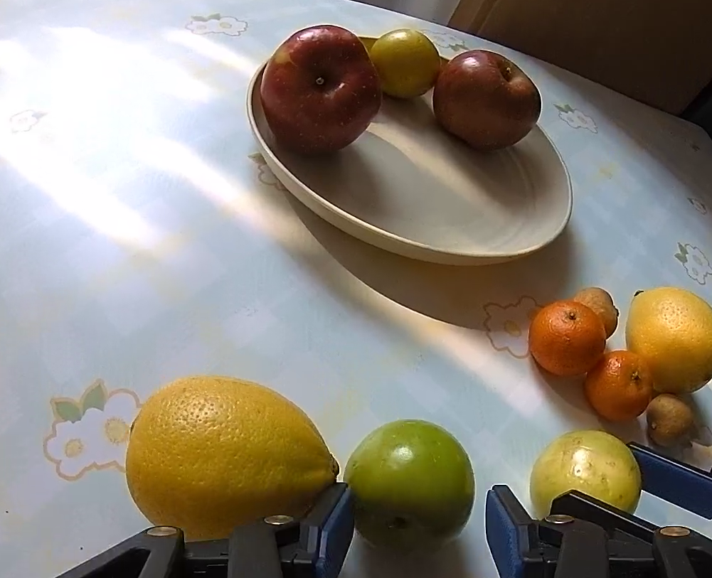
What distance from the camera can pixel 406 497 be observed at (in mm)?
134

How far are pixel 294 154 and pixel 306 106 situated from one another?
33mm

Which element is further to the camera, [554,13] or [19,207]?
[554,13]

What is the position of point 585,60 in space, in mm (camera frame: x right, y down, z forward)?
(245, -268, 519)

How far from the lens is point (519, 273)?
11.01 inches

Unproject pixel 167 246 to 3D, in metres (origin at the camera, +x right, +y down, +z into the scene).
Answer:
(-0.084, -0.021, 0.226)

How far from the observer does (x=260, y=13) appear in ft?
1.223

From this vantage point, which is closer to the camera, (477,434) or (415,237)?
(477,434)

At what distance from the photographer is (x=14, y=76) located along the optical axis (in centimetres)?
26.5

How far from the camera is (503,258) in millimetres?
246

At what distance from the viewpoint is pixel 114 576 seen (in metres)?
0.077

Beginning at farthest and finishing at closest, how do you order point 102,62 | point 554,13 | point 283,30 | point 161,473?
point 554,13 → point 283,30 → point 102,62 → point 161,473

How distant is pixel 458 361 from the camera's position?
0.235m

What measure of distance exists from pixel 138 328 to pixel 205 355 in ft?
0.098

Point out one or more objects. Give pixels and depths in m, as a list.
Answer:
- cream plate [461, 223]: 0.282 m
- yellow-green round fruit [582, 469]: 0.178 m
- large lemon [225, 454]: 0.132 m
- green apple [410, 482]: 0.135 m

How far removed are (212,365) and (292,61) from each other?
0.144 m

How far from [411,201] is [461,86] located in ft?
0.265

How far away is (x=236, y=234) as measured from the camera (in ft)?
0.786
